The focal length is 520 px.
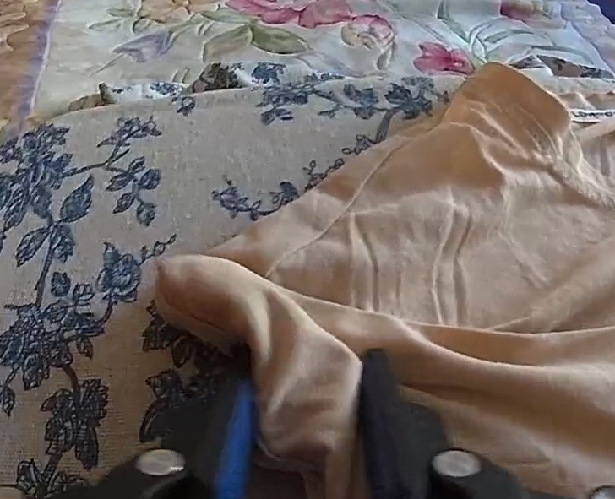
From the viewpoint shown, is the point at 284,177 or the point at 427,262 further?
the point at 284,177

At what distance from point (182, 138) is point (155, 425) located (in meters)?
0.106

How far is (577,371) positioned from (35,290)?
0.155 meters

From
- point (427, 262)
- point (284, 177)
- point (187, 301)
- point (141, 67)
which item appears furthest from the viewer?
point (141, 67)

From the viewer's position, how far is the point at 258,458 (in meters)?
0.114

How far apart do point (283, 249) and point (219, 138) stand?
61 mm

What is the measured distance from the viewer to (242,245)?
0.487 ft

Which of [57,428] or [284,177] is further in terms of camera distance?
[284,177]

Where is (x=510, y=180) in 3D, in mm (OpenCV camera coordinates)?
(68, -23, 166)

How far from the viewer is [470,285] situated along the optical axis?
0.486ft

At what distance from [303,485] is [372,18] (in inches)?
32.62

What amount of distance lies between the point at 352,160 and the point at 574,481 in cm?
12.6

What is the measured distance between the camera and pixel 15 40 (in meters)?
0.634

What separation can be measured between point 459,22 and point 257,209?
2.738ft

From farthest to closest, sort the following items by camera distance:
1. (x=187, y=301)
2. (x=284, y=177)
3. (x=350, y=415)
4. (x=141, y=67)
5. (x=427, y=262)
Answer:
(x=141, y=67), (x=284, y=177), (x=427, y=262), (x=187, y=301), (x=350, y=415)

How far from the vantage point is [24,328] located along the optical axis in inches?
5.24

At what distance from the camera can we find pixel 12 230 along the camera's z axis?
15.4cm

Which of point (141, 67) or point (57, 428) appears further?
point (141, 67)

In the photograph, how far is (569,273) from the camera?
15.1cm

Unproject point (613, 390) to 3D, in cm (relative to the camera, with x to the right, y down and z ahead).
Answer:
(8.2, 3.8, 11.9)

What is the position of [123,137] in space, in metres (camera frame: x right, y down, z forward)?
(-0.068, -0.042, 0.183)

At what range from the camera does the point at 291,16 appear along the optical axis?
2.627ft

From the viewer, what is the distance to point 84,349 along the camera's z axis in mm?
132
